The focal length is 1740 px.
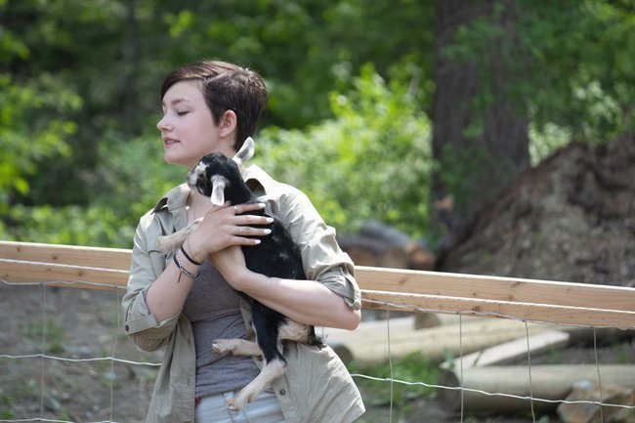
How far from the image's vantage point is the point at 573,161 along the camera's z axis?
16.3m

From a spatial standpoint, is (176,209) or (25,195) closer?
(176,209)

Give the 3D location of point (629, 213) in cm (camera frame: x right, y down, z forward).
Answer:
(272, 2, 1517)

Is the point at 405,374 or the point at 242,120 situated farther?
the point at 405,374

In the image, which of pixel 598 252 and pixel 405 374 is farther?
pixel 598 252

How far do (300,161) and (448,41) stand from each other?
632 centimetres

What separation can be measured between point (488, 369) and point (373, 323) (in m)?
2.99

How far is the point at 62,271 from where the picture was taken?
7.14 m

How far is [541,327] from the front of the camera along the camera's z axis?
1255 centimetres

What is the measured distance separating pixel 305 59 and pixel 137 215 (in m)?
17.8

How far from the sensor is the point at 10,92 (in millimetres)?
26812

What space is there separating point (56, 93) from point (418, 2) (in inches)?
314

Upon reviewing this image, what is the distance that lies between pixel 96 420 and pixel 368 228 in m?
9.61

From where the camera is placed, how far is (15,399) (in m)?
10.8

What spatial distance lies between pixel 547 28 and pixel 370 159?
30.1 feet

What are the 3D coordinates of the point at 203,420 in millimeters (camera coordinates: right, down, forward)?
(-356, 654, 5437)

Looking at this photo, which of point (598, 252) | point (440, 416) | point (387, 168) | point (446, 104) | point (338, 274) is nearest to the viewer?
point (338, 274)

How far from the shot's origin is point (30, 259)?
7395 mm

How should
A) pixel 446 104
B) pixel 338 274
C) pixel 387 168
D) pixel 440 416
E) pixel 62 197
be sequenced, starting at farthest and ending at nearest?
pixel 62 197 → pixel 387 168 → pixel 446 104 → pixel 440 416 → pixel 338 274

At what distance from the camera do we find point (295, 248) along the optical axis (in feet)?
18.3

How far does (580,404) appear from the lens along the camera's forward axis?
993 centimetres

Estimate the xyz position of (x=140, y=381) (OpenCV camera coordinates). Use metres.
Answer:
(-1.22, 1.16, 11.91)

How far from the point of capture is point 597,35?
16.7 meters
